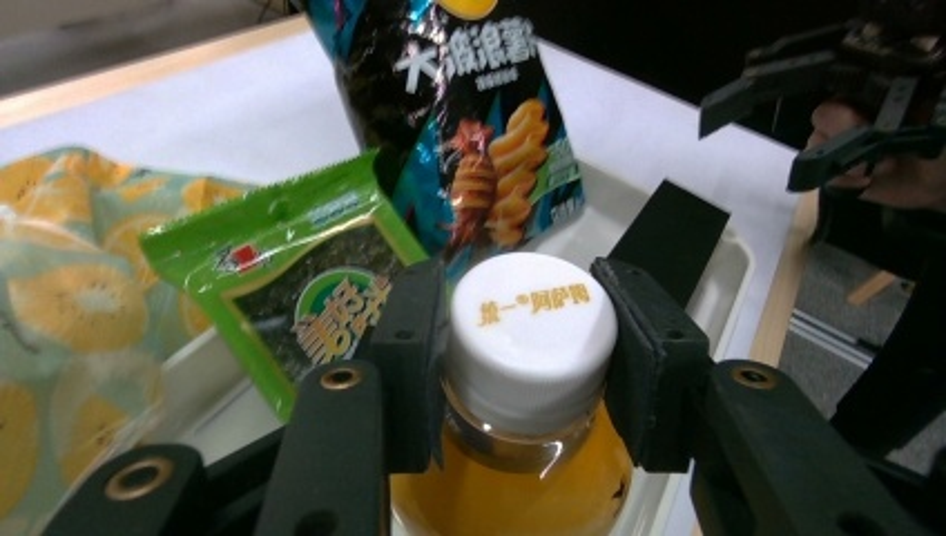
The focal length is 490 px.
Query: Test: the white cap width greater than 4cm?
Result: No.
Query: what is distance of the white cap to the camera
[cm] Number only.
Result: 8.4
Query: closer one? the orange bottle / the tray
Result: orange bottle
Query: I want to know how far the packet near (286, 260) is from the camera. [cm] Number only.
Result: 22.8
